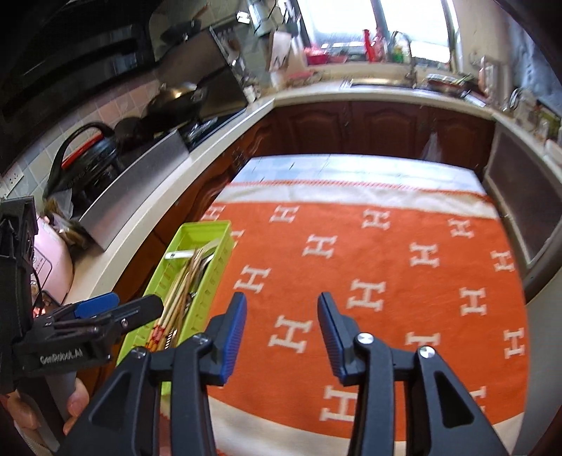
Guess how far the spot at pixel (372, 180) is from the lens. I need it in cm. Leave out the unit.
43.2
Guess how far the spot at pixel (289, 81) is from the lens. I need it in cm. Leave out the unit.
101.3
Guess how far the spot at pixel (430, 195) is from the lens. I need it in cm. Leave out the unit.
36.2
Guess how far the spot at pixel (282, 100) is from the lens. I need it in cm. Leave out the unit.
84.6
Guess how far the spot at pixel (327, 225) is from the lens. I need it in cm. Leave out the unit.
37.3
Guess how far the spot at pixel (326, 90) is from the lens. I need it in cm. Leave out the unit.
80.2
